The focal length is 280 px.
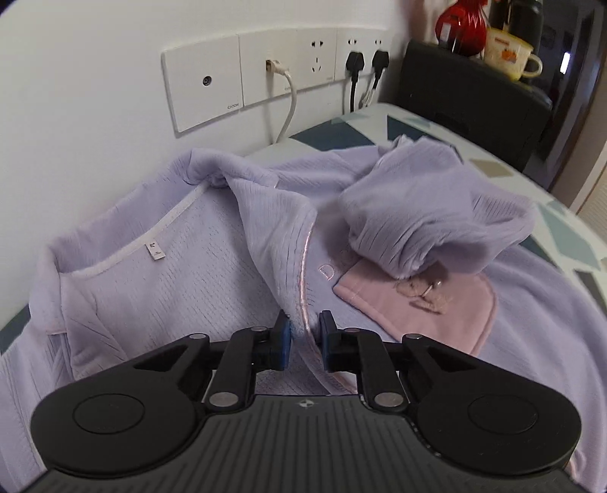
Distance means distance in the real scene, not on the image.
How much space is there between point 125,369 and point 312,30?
1.247 feet

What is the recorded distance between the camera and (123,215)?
21.0cm

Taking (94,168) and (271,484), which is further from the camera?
(94,168)

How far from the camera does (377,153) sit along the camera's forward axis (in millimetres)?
277

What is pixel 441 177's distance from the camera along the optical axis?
0.169 metres

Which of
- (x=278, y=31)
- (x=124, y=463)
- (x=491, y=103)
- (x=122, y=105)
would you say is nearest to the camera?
(x=124, y=463)

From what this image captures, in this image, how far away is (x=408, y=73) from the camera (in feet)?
1.389

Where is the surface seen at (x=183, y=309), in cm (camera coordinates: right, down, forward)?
(-8.3, 3.9, 17.9)

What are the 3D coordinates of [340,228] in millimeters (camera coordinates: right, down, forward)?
(27, -18, 218)

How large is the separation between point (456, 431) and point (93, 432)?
0.079 metres

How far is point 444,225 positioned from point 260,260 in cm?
10.6

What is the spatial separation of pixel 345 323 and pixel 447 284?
0.086 metres

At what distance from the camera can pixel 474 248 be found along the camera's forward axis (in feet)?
0.498

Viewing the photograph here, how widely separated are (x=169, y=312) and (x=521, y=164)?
0.549 m

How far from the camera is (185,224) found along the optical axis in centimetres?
22.9

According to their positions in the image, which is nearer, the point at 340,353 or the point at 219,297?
the point at 340,353

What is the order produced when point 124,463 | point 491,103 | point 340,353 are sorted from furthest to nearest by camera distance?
point 491,103 → point 340,353 → point 124,463

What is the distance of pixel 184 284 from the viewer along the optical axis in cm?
19.2

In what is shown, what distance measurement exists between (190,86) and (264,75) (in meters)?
0.094

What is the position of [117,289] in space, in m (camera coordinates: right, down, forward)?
(-0.144, 0.029, 0.183)

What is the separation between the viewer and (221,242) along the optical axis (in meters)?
0.217

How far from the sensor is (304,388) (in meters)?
0.141

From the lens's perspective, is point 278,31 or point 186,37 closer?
point 186,37
